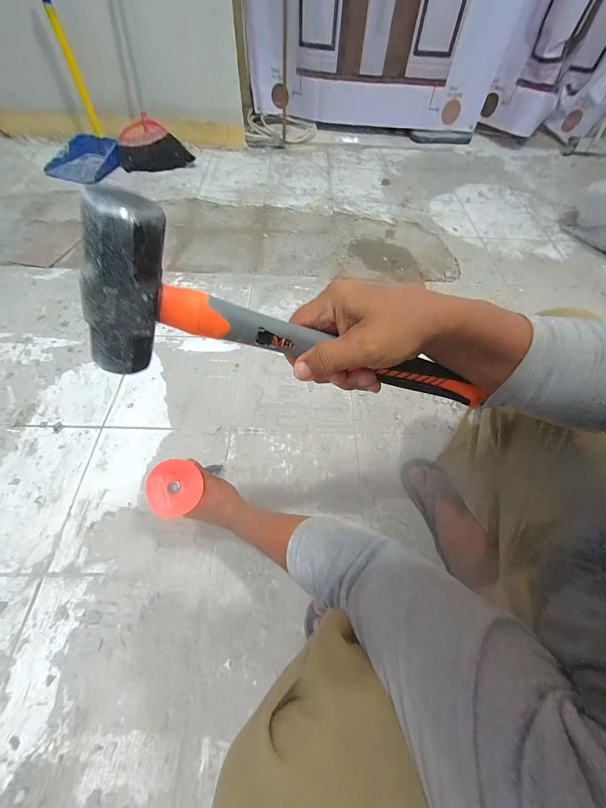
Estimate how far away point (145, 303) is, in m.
0.208
